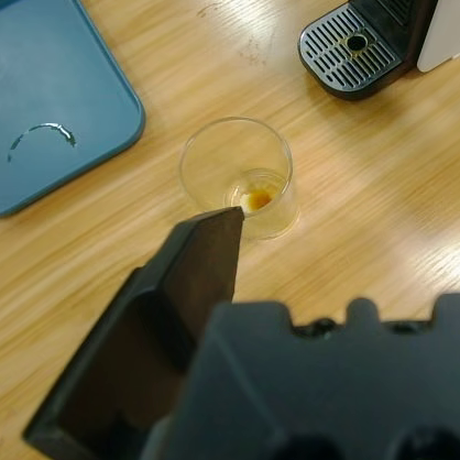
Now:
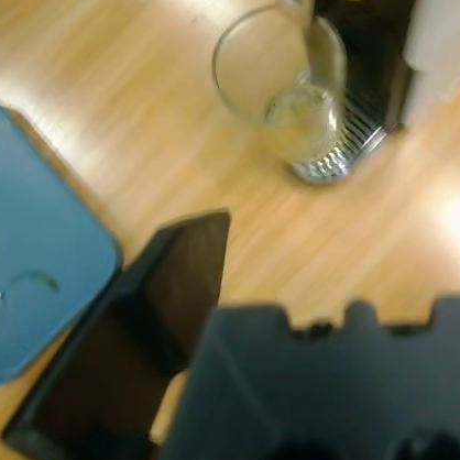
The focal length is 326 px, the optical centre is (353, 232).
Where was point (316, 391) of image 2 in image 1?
on the gripper
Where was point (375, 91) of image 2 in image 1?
[403, 16]
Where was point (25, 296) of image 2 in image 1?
[42, 143]
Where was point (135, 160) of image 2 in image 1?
[177, 50]
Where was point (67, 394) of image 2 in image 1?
on the gripper
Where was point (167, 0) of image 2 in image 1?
out of view
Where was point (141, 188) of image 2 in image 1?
[176, 74]
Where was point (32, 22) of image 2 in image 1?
out of view
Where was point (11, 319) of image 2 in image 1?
[21, 161]
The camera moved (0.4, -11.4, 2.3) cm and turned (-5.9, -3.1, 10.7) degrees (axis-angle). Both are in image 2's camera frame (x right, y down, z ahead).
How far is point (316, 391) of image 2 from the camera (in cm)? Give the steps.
Same point in image 1: it moves with the camera, so can't triangulate
Depth: about 4.5 cm
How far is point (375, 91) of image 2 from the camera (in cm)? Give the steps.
Same point in image 1: (403, 16)
Lens distortion: small
Corrected for the turn = (403, 16) rotated by (5.9, 3.1, -10.7) degrees = (378, -46)
Parallax in y = -46 - 91 = -137 px
Pixels from centre = -46 - 232 = -278 px
Depth = (focal length * move down - pixels from centre * move ahead) / parallax = (326 * (-11.4) - (-278) * 2.3) / (-137) = (-3716.4 - (-639.4)) / (-137) = -3077 / (-137) = 22.5 cm
